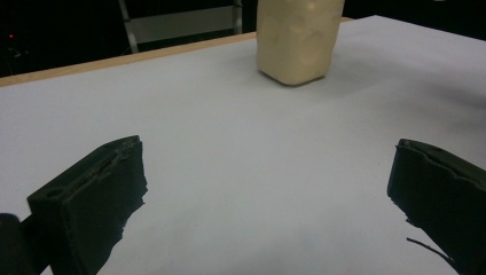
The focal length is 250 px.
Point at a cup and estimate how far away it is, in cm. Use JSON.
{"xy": [297, 39], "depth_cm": 28.0}
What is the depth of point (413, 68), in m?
0.373
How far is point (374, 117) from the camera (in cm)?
27.2
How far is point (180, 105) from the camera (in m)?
0.290
